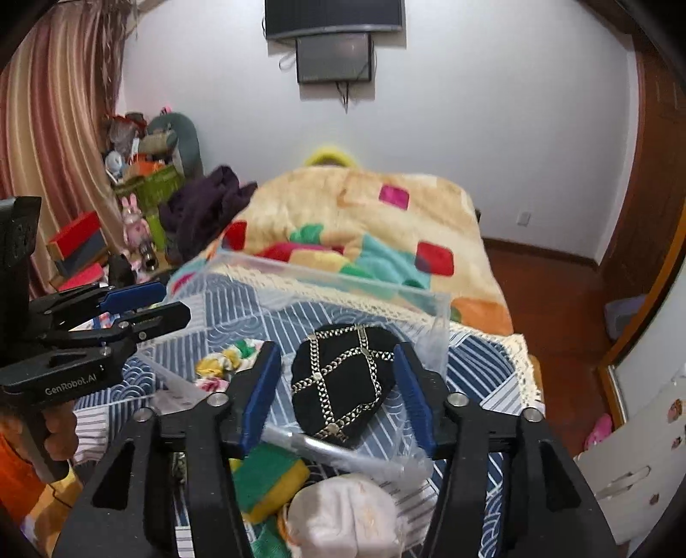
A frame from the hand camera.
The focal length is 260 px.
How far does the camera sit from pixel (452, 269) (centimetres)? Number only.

50.5

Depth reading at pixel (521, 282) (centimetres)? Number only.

130.0

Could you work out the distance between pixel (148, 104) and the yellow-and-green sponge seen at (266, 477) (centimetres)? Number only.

224.9

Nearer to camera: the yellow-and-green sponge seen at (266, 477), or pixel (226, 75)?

yellow-and-green sponge seen at (266, 477)

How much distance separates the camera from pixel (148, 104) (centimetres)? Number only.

122.8

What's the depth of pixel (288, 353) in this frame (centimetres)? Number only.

26.7

